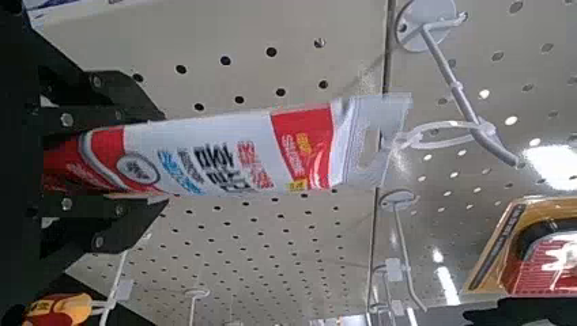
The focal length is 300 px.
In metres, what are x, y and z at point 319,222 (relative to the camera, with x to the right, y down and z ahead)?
(0.031, 0.060, 0.319)

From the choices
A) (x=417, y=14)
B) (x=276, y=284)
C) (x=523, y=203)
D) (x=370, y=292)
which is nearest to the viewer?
(x=417, y=14)

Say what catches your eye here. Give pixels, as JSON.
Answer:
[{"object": "red glue tube", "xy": [218, 156]}, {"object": "white wire hook", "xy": [468, 112]}]

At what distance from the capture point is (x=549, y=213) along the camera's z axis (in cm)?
19.8

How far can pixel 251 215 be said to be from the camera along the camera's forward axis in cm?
30.4

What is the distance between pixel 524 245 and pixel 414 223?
0.125 m

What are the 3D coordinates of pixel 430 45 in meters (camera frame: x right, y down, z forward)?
(0.073, -0.063, 0.152)

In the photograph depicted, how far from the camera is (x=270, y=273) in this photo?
1.343ft

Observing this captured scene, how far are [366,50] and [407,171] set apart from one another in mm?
128

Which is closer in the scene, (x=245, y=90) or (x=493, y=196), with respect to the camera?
(x=245, y=90)

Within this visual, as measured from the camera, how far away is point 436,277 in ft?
1.492

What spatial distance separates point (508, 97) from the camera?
0.209 meters

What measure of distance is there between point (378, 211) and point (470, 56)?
6.82 inches

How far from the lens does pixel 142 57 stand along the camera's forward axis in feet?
0.583

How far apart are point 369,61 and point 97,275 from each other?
1.386 ft

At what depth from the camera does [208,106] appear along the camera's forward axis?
20.5cm

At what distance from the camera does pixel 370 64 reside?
187 mm

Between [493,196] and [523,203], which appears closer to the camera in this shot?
[523,203]
